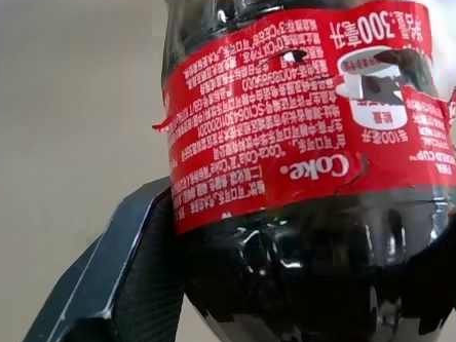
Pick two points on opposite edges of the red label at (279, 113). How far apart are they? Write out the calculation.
Real size ≈ 4.7 cm
Edges: (167, 132), (417, 91)
Apparent size = √((417 − 167)² + (132 − 91)²) = 253 px
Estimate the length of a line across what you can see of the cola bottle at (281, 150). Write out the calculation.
Real size ≈ 5.3 cm
Edges: (170, 152), (452, 148)
Apparent size = √((452 − 170)² + (152 − 148)²) = 282 px
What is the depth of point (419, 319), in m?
0.07
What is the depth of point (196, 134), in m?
0.07
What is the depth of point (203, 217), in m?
0.07
